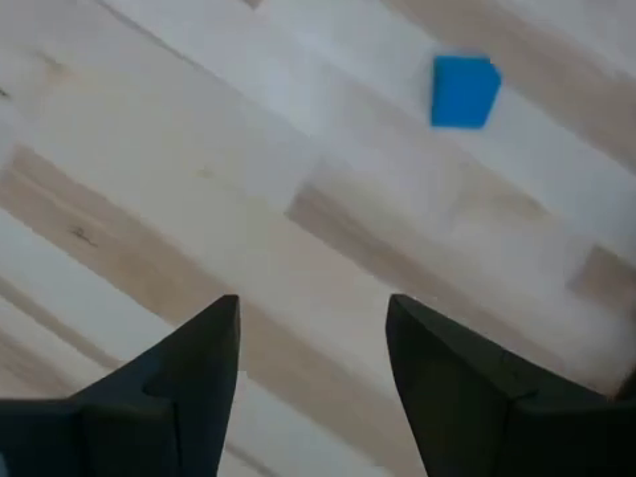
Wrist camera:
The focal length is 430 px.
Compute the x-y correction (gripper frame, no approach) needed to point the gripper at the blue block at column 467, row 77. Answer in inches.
It's 4 inches right and 2 inches up in the gripper's frame.

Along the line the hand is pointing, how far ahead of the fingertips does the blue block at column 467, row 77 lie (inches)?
Roughly 6 inches.

